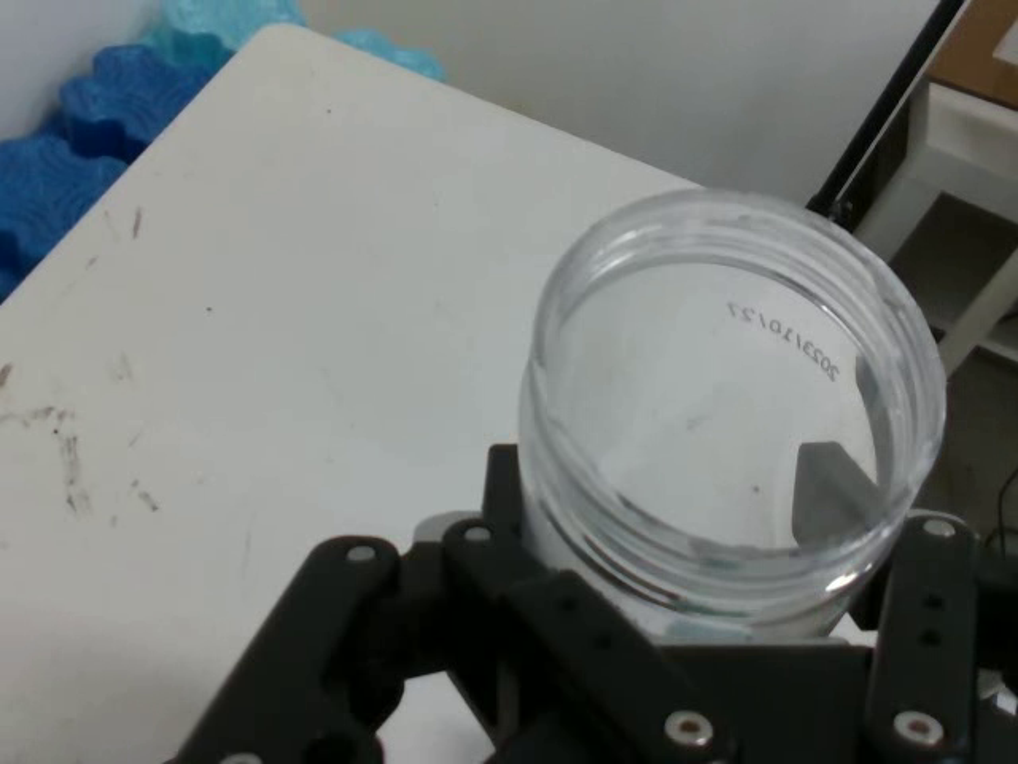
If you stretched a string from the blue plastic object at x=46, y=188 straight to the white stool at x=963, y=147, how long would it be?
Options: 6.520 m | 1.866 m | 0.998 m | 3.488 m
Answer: 0.998 m
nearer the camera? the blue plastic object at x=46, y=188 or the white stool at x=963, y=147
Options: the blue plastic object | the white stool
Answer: the blue plastic object
